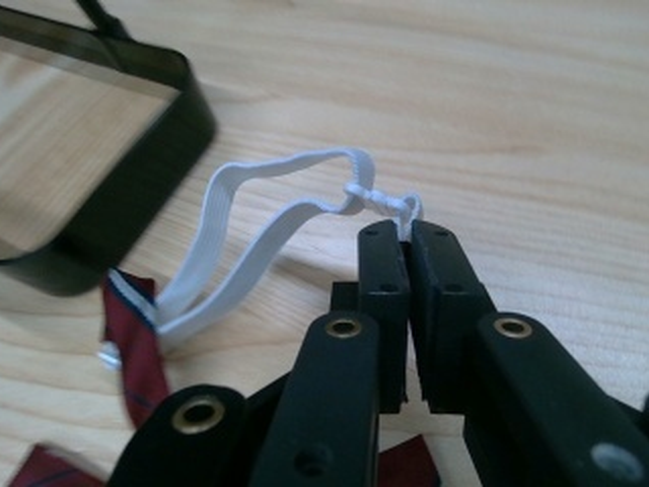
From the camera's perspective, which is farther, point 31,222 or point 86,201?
point 31,222

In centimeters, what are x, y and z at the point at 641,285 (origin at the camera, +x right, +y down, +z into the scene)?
(10.1, 1.3, 13.0)

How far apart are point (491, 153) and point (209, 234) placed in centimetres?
10.9

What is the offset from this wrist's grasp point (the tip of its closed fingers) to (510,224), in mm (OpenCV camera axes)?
(45, -13, 37)

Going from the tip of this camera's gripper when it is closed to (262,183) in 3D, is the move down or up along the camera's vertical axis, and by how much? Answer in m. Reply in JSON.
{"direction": "up", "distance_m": 0.030}

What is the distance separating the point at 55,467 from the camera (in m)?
0.132

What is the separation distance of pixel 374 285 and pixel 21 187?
0.167 meters

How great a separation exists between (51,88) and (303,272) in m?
0.151

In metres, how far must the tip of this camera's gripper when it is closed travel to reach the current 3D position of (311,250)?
0.052

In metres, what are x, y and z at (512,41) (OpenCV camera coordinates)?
(0.084, -0.091, 0.190)

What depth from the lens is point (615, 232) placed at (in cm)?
14.0

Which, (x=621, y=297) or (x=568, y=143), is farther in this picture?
(x=568, y=143)

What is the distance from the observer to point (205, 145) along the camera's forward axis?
0.604ft

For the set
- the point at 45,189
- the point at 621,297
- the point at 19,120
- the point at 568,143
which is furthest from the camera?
the point at 19,120

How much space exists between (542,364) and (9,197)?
0.199 metres

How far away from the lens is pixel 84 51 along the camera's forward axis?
8.12 inches

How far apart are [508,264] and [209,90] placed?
151 mm

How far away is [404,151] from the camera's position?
17.1 centimetres

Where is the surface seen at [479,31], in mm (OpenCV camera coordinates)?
(71, -98, 196)

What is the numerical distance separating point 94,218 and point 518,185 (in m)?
0.145

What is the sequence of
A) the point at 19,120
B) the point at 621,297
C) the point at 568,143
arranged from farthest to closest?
the point at 19,120, the point at 568,143, the point at 621,297

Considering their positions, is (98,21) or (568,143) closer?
(568,143)

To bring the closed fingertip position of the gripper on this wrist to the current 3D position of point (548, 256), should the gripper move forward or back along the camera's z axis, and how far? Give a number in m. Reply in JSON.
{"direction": "forward", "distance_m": 0.029}

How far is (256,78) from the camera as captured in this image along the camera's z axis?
0.205 m

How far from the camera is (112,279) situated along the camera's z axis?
0.499 ft

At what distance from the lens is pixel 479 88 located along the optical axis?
180 millimetres

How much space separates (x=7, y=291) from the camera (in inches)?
6.76
